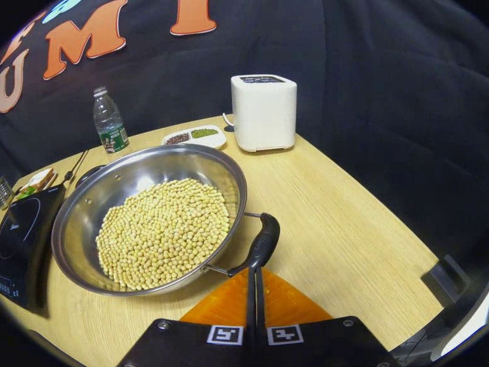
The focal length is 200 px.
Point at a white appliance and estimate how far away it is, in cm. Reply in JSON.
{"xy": [264, 111], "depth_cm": 36.9}
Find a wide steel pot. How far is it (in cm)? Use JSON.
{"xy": [99, 200], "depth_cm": 26.4}
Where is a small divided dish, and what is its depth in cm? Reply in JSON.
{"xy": [194, 135], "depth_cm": 50.7}
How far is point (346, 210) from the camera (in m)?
0.278
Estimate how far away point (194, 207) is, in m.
0.273
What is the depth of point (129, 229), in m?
0.238
